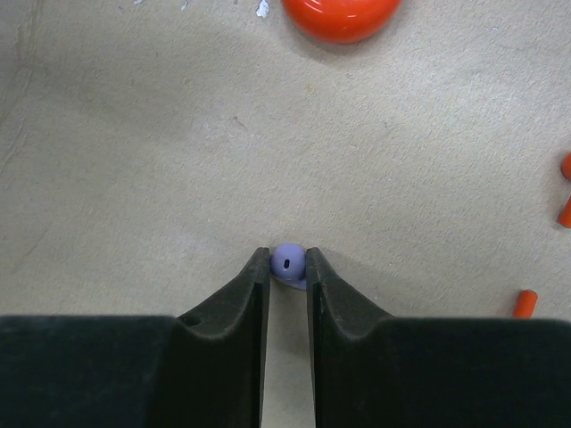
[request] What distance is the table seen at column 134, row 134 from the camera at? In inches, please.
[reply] roughly 6.0in
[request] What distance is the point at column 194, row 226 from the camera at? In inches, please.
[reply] roughly 6.1in
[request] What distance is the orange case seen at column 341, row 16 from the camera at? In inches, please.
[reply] roughly 4.9in
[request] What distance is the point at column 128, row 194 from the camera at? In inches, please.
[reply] roughly 6.2in
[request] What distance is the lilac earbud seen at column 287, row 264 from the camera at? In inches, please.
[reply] roughly 5.8in
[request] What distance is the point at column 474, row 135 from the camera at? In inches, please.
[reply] roughly 5.6in
